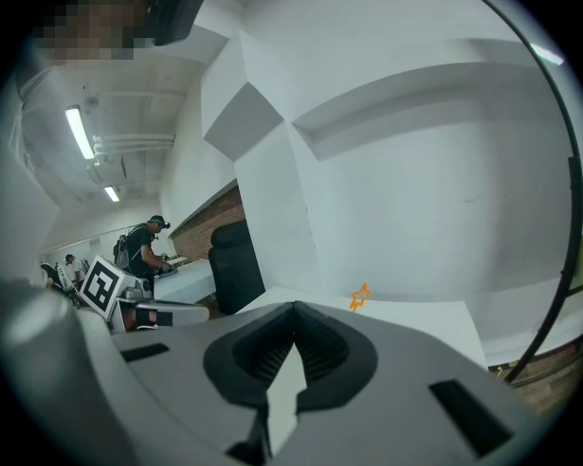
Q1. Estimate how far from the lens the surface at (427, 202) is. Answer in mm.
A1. Estimated at 395 mm.

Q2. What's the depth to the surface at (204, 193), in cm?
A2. That's 117.8 cm.

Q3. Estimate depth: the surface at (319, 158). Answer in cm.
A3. I'd say 61.0 cm.

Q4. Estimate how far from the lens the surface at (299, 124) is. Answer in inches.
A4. I'd say 20.0 in.

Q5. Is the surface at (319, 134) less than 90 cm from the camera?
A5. Yes.

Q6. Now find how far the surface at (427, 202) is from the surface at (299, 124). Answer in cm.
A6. Roughly 58.2 cm.

